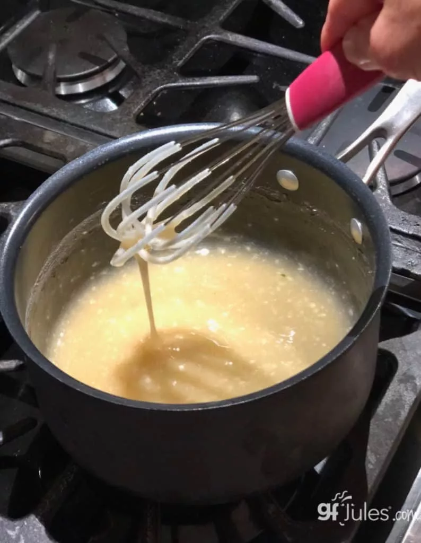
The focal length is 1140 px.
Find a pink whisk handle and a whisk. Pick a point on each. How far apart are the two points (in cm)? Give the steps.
Pink whisk handle: at (326, 88), depth ≈ 51.8 cm
Whisk: at (222, 167), depth ≈ 63.2 cm
Difference across the image ≈ 5.3 cm
Depth difference = 63.2 − 51.8 = 11.4 cm
Total distance = √(difference across the image² + depth difference²) = √(5.3² + 11.4²) = 12.6 cm
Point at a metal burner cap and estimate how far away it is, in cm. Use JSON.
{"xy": [70, 50], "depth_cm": 75.9}
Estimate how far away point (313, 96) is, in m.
0.520
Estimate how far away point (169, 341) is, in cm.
65.0
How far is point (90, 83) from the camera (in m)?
0.759
